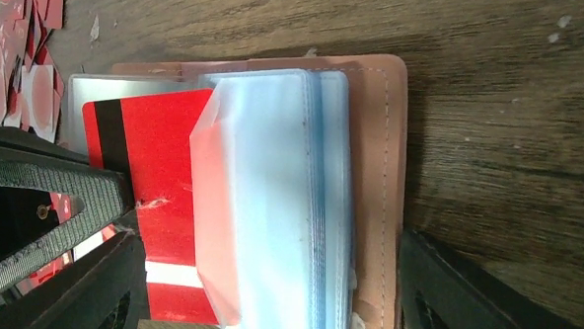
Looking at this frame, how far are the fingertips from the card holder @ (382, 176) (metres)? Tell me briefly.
0.033 m from the fingertips.
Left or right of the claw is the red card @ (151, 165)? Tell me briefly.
Left, as far as I can tell.
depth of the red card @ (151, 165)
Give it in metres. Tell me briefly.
0.139 m, roughly.
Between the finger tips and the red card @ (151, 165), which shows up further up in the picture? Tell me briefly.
In the picture, the red card @ (151, 165) appears further up.
